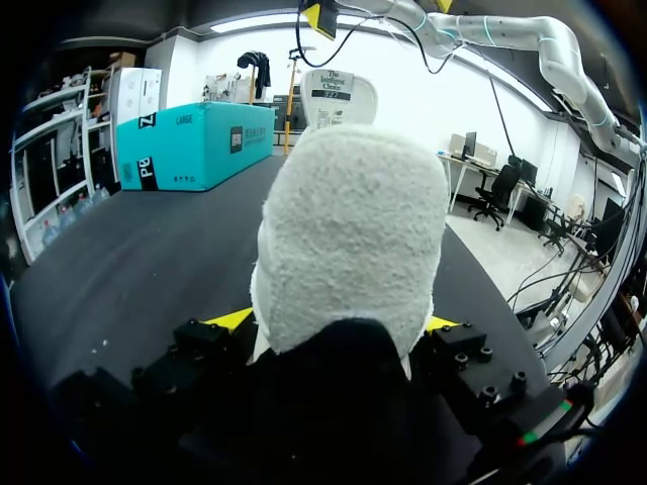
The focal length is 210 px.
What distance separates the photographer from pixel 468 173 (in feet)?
9.829

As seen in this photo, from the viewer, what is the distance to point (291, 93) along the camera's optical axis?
2.001 m

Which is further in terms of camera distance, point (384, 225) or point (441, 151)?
point (441, 151)

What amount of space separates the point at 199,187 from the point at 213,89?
3.566 meters

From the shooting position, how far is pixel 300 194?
0.060 metres

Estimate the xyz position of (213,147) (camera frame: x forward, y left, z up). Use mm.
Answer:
(308, 205, 154)

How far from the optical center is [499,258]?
1.773 meters

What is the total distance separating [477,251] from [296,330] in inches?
93.01

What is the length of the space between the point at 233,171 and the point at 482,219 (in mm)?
3427

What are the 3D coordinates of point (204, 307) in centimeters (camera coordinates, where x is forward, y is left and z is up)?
(12.7, 9.1, -5.2)

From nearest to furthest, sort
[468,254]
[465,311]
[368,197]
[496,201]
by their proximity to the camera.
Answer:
[368,197]
[465,311]
[468,254]
[496,201]

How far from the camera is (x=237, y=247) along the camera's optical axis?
0.195 m

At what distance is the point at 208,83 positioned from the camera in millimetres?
2400

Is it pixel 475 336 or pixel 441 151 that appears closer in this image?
pixel 475 336

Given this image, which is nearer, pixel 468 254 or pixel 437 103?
pixel 468 254

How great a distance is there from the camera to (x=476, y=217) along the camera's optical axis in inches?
101.23

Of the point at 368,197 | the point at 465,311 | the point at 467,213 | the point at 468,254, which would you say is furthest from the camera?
the point at 467,213

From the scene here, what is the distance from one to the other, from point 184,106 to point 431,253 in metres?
0.387

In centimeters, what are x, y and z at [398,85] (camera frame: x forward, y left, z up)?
(239.1, -97.1, 215.6)

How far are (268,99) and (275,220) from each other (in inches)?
116.51

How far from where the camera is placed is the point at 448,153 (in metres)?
2.840

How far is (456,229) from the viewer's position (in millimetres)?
2221

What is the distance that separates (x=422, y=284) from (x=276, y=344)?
0.187 feet
